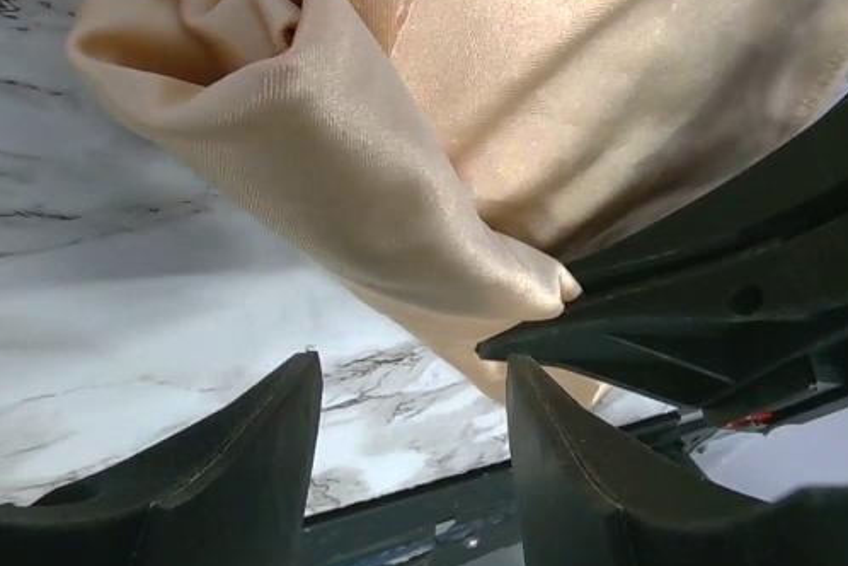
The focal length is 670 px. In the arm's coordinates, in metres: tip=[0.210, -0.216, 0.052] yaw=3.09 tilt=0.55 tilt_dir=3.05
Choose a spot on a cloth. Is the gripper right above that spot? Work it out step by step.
Cloth: at (457, 75)
Spot straight below the gripper: (332, 252)
Error right in the picture ≈ 0.036 m
Error up in the picture ≈ 0.041 m
Picture right, in the arm's axes = (cos(yaw), sin(yaw)) = (cos(3.09), sin(3.09)) = (-0.999, 0.052)
Picture up, in the arm's axes = (-sin(yaw), cos(yaw)) = (-0.052, -0.999)
Move = error right · picture right + error up · picture up = 0.036 · (-0.999, 0.052) + 0.041 · (-0.052, -0.999) = (-0.038, -0.039) m
Goal = tip + move = (0.210, -0.216) + (-0.038, -0.039) = (0.172, -0.255) m
Length of the move = √((-0.038)² + (-0.039)²) = 0.054 m
Lined up (within 0.02 m)? 0.054 ≥ 0.02, so no
